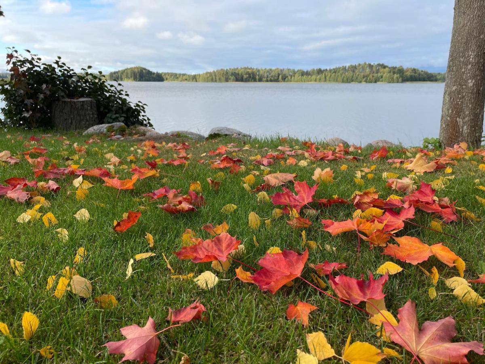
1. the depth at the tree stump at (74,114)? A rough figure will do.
461 cm
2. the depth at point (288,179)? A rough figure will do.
211 cm
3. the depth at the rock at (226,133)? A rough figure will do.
438 cm
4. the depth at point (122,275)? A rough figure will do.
164 cm
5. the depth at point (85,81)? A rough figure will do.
486 cm
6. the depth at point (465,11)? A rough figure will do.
308 cm
